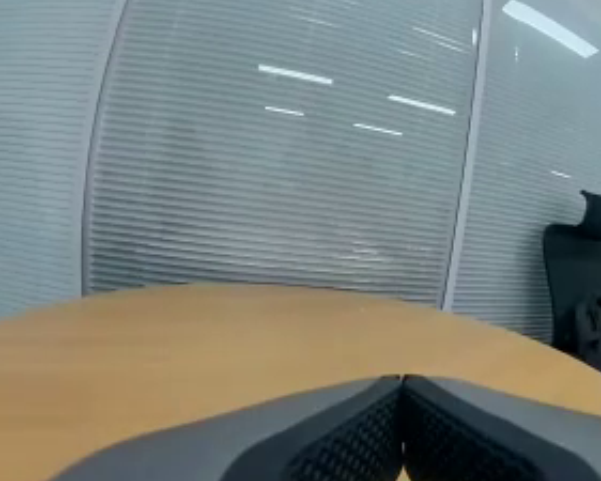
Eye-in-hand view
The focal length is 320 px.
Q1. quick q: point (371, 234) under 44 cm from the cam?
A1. No.

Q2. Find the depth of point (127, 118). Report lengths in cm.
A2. 82.0 cm.

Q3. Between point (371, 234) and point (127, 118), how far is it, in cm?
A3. 72.7 cm.

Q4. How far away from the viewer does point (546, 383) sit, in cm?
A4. 38.9 cm.

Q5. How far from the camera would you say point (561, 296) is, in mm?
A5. 820 mm.

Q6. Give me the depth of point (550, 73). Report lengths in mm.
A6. 829 mm.

